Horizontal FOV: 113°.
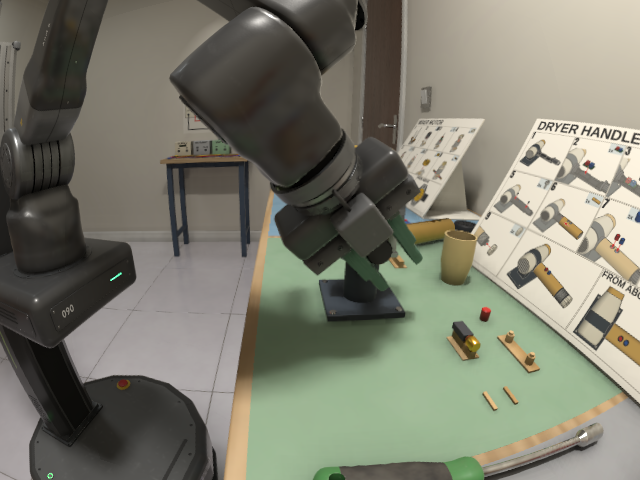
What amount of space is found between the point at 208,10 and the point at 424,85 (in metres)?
2.098

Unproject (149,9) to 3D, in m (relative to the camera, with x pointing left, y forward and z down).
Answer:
(1.474, 2.038, -1.993)

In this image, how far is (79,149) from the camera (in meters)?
2.361

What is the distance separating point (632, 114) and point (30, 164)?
961 millimetres

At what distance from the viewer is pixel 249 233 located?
2.740m

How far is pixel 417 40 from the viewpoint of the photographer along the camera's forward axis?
46.62 inches

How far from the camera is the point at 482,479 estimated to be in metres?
0.139

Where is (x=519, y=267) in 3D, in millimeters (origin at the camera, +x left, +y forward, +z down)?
(-284, 402, 39)

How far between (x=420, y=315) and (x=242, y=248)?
2.233 metres

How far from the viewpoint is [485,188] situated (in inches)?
32.51

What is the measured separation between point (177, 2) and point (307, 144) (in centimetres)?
295.8

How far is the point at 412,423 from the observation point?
211 mm

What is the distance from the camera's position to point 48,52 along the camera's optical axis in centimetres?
25.8

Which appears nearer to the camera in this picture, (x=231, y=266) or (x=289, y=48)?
(x=289, y=48)

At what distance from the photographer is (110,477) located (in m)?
0.516

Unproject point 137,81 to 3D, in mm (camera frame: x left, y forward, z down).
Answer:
(1566, 2253, -1360)

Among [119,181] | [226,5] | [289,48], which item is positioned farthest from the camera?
[119,181]

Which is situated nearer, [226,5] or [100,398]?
[226,5]

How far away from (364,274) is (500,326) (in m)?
0.186

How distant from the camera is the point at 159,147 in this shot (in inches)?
97.51

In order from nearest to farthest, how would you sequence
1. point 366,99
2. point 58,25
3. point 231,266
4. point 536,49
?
point 58,25, point 536,49, point 366,99, point 231,266

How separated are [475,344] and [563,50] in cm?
63.9

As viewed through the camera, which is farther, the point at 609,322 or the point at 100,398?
the point at 100,398
